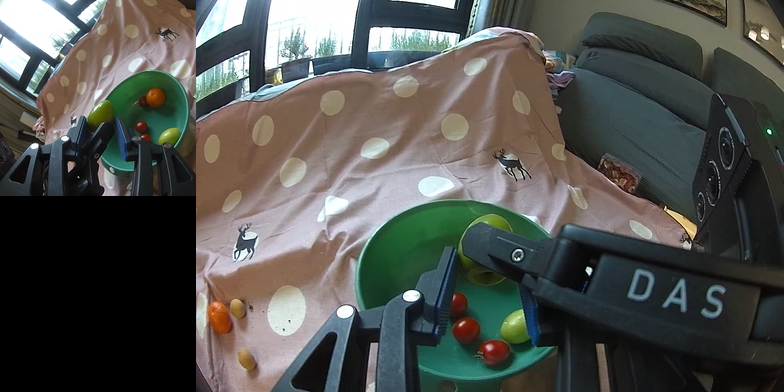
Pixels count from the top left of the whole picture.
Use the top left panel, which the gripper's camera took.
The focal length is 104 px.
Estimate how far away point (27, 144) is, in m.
1.617
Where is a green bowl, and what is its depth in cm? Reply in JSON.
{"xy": [183, 94], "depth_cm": 11.9}
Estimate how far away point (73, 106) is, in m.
0.585
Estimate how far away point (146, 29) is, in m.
0.363
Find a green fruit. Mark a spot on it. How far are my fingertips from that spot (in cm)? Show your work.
Where the fingertips would meet: pixel (101, 121), depth ~ 12.9 cm
Green fruit: pixel (100, 117), depth ~ 11.3 cm
Ahead = object depth - fingertip depth = 11.3 - 12.9 = -1.6 cm
Right of the fingertips ~ -0.1 cm
Down from the fingertips ~ -0.9 cm
Straight-line distance = sqrt(ahead**2 + right**2 + down**2) = sqrt((-1.6)**2 + (-0.1)**2 + (-0.9)**2) = 1.8 cm
